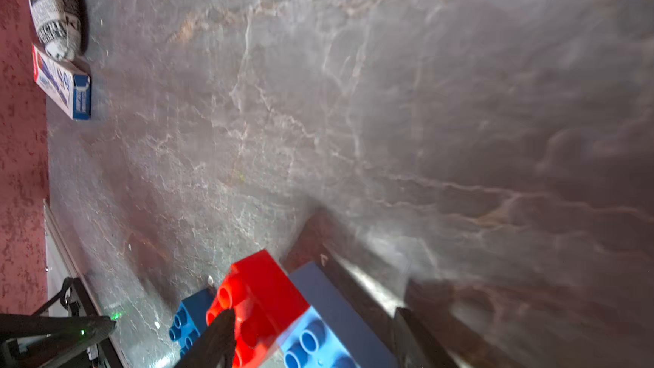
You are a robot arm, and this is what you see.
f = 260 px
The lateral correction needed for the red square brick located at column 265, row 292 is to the left.
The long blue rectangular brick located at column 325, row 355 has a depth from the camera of 10 cm.
